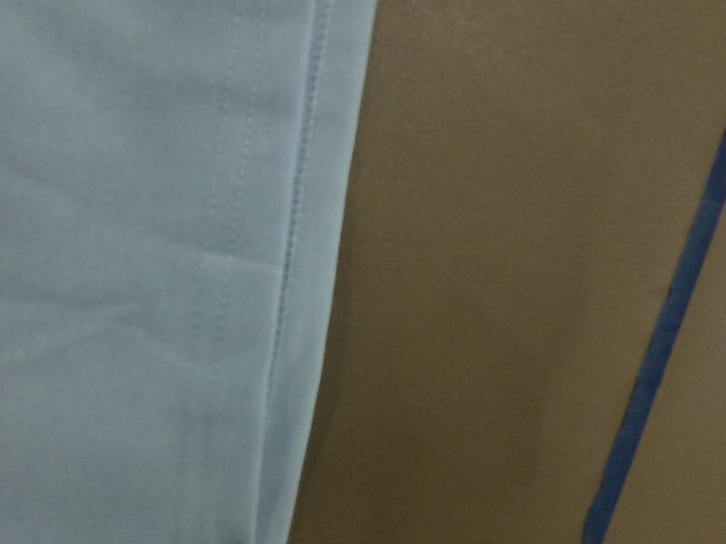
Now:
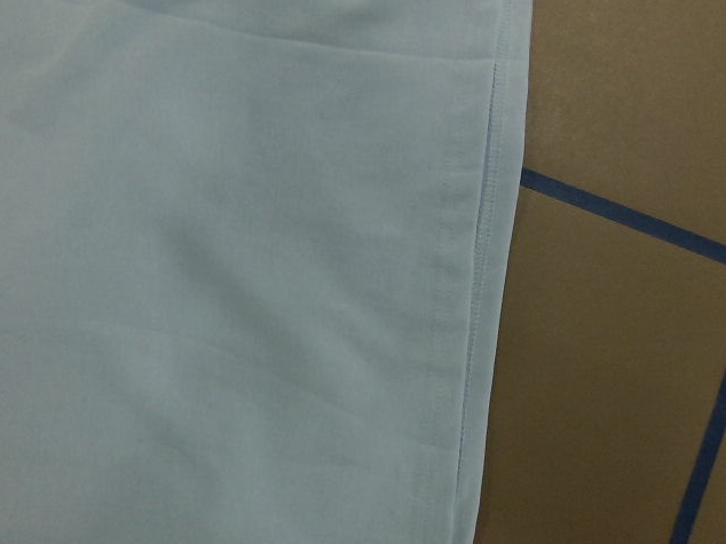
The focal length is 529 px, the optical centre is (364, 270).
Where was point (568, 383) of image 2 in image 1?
[488, 151]
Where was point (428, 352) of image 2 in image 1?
[225, 66]
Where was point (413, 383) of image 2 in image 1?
[192, 129]
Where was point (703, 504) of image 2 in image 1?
[675, 355]
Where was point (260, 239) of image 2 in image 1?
out of view
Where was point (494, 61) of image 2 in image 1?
out of view
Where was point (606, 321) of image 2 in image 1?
[555, 45]
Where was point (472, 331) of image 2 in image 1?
[317, 33]
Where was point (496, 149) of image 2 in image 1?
out of view
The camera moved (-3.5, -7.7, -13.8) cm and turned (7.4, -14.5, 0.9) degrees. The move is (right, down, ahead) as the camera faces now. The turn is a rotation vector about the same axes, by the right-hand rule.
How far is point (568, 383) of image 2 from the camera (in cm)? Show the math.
In image 1: (488, 151)
Lens distortion: small
Corrected for the turn = (488, 151) rotated by (-7.4, 14.5, -0.9) degrees = (636, 210)
Shift in y = 210 - 383 = -173 px
Pixels from centre = 210 - 270 = -60 px
Depth = (focal length * move down - pixels from centre * move ahead) / shift = (529 * (-7.7) - (-60) * (-13.8)) / (-173) = (-4073.3 - 828) / (-173) = -4901.3 / (-173) = 28.3 cm
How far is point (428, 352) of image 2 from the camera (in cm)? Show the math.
In image 1: (225, 66)
Lens distortion: small
Corrected for the turn = (225, 66) rotated by (-7.4, 14.5, -0.9) degrees = (362, 148)
Shift in y = 148 - 352 = -204 px
Pixels from centre = 148 - 270 = -122 px
Depth = (focal length * move down - pixels from centre * move ahead) / shift = (529 * (-7.7) - (-122) * (-13.8)) / (-204) = (-4073.3 - 1683.6) / (-204) = -5756.9 / (-204) = 28.2 cm
